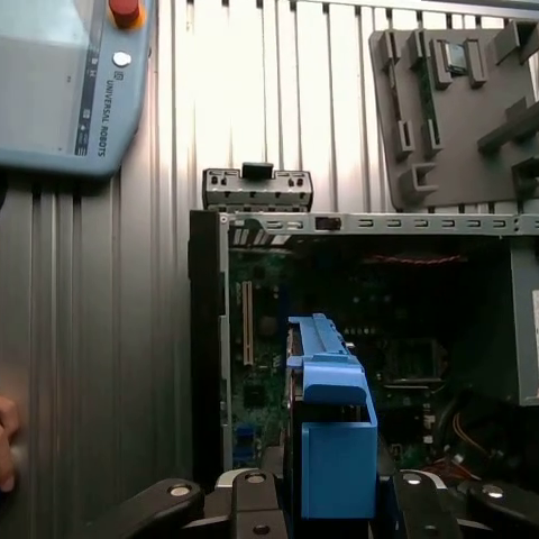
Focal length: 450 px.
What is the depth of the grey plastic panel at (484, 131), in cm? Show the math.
Real size ≈ 21.5 cm
Edge pixels: (475, 30), (491, 201)
Size in the image = sqrt((491 - 475)^2 + (201 - 30)^2) = 172 px
Depth = focal length * real size / size in the image = 450 * 21.5 / 172 = 56.2 cm
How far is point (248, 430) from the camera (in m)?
0.456
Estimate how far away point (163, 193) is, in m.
0.479
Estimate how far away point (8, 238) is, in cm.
45.2
